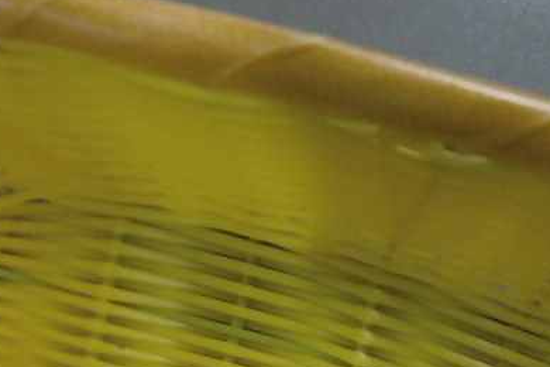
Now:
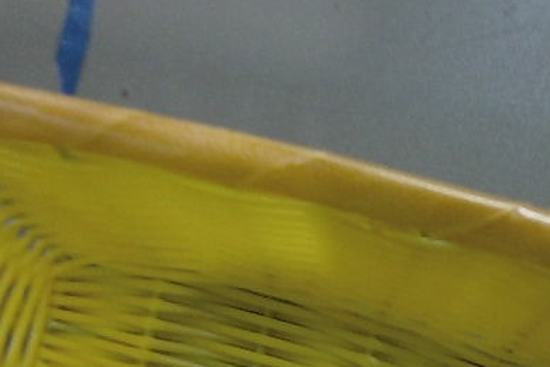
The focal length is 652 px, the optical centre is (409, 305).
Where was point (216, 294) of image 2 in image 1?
[188, 236]
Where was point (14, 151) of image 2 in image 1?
out of view
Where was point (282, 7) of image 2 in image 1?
out of view
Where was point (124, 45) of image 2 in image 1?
out of view
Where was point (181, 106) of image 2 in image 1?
hidden
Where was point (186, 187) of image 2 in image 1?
[145, 86]
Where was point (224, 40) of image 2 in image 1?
out of view
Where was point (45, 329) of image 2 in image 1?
out of view
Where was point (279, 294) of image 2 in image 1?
[264, 236]
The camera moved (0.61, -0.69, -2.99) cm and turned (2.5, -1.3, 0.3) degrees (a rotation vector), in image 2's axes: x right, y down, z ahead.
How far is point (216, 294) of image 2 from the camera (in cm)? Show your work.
Same point in image 1: (188, 236)
Lens distortion: small
With the camera's turn undone = (188, 236) rotated by (-2.5, 1.3, -0.3) degrees = (205, 266)
Shift in y = 266 - 294 = -28 px
Pixels from centre = 266 - 305 = -39 px
Depth = (focal length * move down - pixels from centre * move ahead) / shift = (652 * (-0.69) - (-39) * (-2.99)) / (-28) = (-449.88 - 116.61) / (-28) = -566.49 / (-28) = 20.2 cm
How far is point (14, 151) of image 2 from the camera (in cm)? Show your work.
Same point in image 1: out of view, so can't triangulate
Depth ~ 15.3 cm
